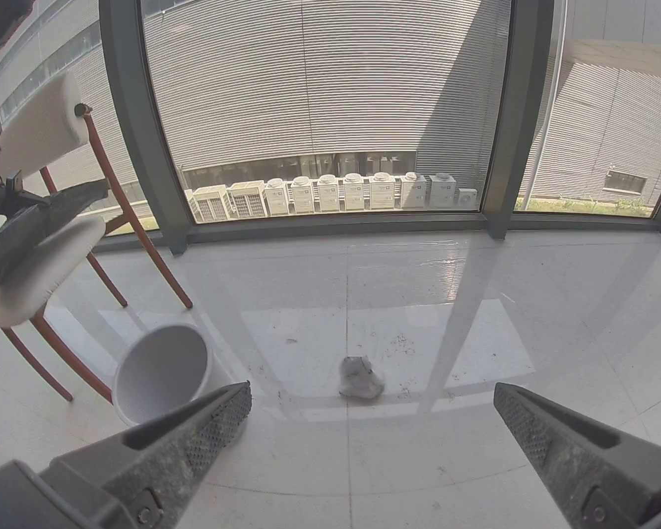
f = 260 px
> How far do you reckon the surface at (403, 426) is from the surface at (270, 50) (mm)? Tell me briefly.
Around 1230 millimeters, point to point.
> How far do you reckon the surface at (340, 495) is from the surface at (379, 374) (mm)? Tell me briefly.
Around 299 millimeters, point to point.
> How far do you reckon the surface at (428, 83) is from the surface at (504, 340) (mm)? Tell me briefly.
Around 933 millimeters, point to point.
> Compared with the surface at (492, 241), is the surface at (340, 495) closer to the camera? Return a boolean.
True
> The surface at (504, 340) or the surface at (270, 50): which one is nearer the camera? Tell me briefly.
That would be the surface at (504, 340).
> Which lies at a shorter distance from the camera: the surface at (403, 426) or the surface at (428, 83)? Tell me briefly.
The surface at (403, 426) is nearer.
